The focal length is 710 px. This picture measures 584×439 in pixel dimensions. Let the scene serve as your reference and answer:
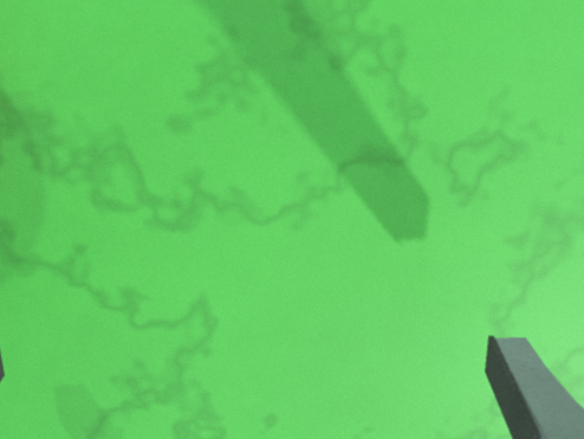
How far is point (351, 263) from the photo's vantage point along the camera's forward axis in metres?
0.127

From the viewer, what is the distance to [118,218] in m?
0.124

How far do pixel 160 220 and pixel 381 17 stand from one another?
0.165 feet

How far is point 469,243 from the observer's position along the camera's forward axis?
0.126 metres

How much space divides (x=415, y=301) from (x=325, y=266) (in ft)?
0.059

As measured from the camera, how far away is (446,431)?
14.2 centimetres

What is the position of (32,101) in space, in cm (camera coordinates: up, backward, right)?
(1.9, -11.6, -4.2)

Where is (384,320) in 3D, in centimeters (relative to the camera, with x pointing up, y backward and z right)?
(-1.9, -13.2, 1.7)

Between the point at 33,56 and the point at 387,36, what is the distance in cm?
5.5

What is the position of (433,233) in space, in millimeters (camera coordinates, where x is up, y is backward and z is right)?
(-2, -125, 25)

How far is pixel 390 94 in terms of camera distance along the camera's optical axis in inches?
4.53

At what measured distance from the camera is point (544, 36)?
11.2 centimetres

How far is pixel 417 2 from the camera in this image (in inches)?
4.31

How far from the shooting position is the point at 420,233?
125mm

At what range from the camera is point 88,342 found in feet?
0.438
